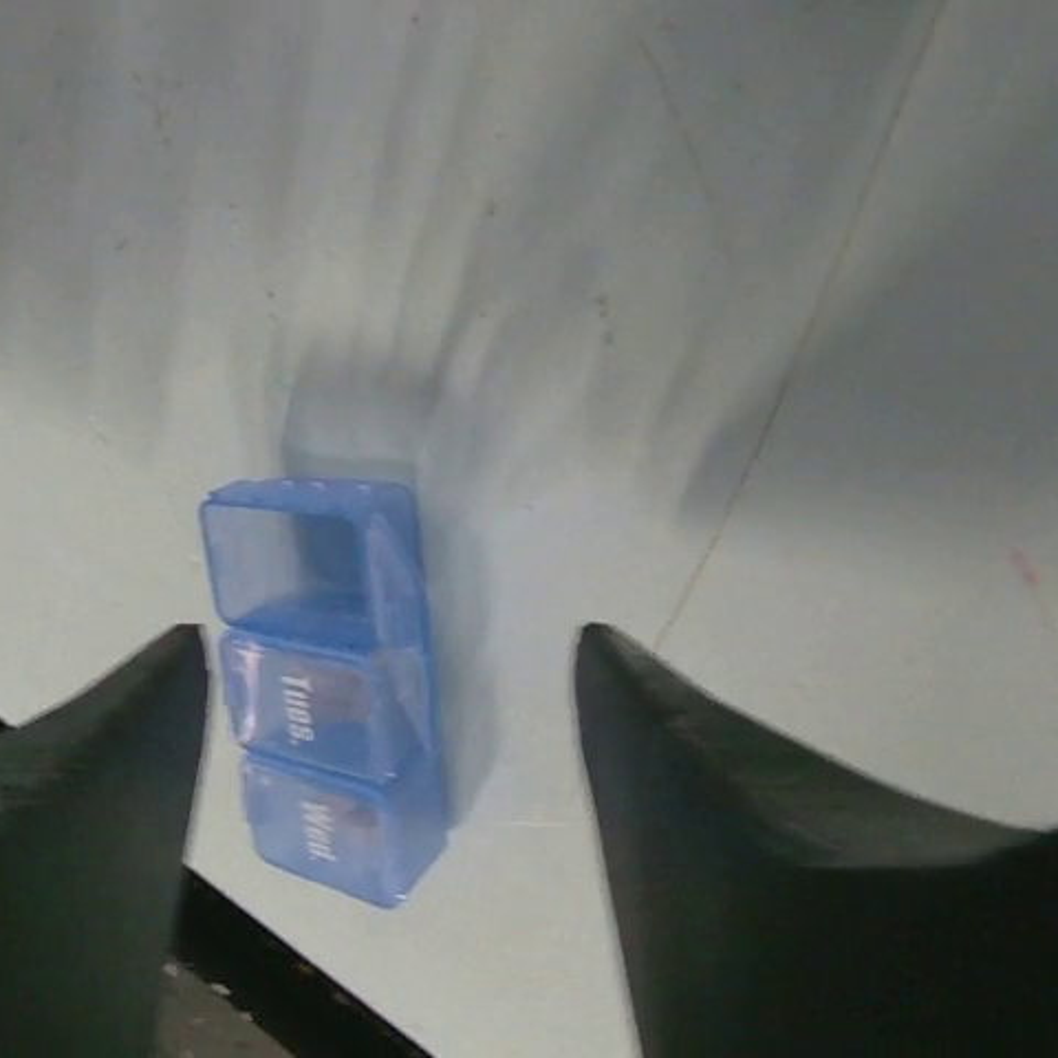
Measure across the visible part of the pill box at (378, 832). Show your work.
True size ≈ 4.2 cm
Endpoints: (255, 829), (446, 834)
Size in pixels = √((446 - 255)² + (834 - 829)²) = 191 px
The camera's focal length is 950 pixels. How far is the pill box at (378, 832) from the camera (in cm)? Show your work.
Depth = focal length × true size / size in pixels = 950 × 4.2 / 191 = 20.9 cm
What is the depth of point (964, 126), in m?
0.12
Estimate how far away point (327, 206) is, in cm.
17.3
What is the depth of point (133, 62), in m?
0.18
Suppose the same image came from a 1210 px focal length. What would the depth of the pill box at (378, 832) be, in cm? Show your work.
Depth = focal length × true size / size in pixels = 1210 × 4.2 / 191 = 26.6 cm
